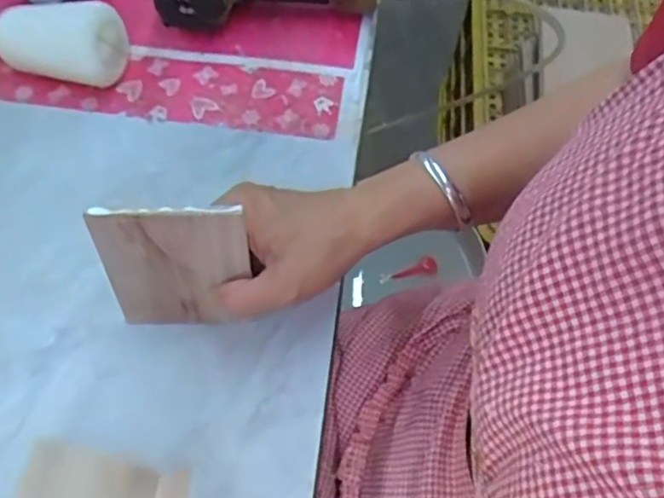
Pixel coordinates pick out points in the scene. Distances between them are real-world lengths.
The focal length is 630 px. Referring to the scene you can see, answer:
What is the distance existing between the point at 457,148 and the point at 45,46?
0.375 meters

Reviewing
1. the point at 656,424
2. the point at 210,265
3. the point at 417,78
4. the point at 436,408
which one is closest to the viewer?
the point at 656,424

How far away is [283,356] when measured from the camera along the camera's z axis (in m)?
0.426

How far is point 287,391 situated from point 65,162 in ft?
0.808

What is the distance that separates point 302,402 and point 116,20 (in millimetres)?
352

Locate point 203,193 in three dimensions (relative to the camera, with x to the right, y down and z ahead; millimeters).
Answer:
(-100, -43, 491)

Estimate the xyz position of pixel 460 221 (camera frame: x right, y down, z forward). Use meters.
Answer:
(0.083, -0.018, 0.411)

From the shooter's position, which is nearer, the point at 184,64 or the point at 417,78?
the point at 184,64

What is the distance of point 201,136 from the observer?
0.507 m

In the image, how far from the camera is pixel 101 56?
0.530 meters

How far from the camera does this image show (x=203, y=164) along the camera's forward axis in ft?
1.611

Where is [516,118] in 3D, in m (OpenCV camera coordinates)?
(0.119, -0.084, 0.408)

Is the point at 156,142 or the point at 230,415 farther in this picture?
the point at 156,142

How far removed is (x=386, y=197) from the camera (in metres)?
0.398

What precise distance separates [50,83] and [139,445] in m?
0.330

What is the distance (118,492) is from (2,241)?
0.739 feet

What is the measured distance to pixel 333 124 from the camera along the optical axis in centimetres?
53.7

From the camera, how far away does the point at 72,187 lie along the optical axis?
0.474m

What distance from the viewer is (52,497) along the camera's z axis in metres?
0.334

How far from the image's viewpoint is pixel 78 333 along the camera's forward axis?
43.0 centimetres

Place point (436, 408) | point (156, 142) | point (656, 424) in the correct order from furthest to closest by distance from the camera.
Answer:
point (156, 142) > point (436, 408) > point (656, 424)

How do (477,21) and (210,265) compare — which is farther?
(477,21)

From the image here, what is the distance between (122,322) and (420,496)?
0.749 ft
